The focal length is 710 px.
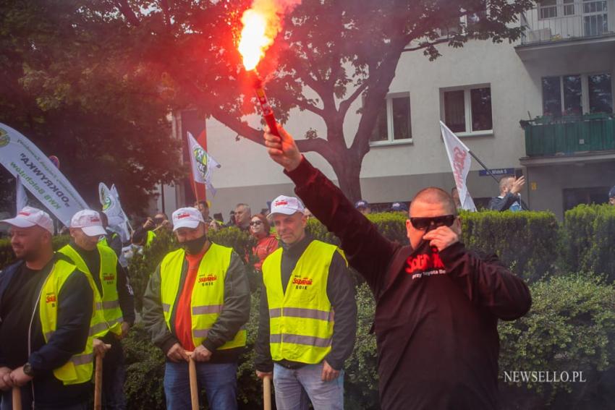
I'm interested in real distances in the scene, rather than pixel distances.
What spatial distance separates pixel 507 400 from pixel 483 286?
385cm

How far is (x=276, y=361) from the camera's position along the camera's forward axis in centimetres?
510

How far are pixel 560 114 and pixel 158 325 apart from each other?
16.8 meters

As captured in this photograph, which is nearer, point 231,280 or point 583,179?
point 231,280

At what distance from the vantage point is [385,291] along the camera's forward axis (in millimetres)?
3193

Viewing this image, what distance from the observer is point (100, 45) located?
12312mm

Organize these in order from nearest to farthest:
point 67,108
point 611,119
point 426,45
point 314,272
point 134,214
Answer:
1. point 314,272
2. point 426,45
3. point 611,119
4. point 67,108
5. point 134,214

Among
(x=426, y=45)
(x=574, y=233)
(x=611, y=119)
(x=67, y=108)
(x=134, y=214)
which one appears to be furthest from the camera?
(x=134, y=214)

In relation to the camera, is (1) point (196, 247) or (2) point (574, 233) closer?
(1) point (196, 247)

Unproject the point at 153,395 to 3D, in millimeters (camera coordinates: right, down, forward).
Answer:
(-1510, 1867, 6949)

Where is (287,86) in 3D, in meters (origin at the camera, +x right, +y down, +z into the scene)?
(-0.40, -2.40, 14.40)

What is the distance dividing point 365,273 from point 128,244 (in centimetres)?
970

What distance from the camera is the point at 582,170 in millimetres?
20000

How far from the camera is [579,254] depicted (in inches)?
316

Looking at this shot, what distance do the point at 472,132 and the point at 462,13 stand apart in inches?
333

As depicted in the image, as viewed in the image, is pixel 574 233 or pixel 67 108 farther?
pixel 67 108

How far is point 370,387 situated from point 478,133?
613 inches

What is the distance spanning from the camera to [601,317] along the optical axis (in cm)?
621

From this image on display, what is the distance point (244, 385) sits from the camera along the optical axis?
6.76m

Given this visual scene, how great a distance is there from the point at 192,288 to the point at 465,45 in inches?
652

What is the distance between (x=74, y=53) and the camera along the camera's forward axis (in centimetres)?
1272

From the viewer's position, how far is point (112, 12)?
12547 millimetres

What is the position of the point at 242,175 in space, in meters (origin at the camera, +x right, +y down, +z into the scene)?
(-2.14, -0.97, 23.25)
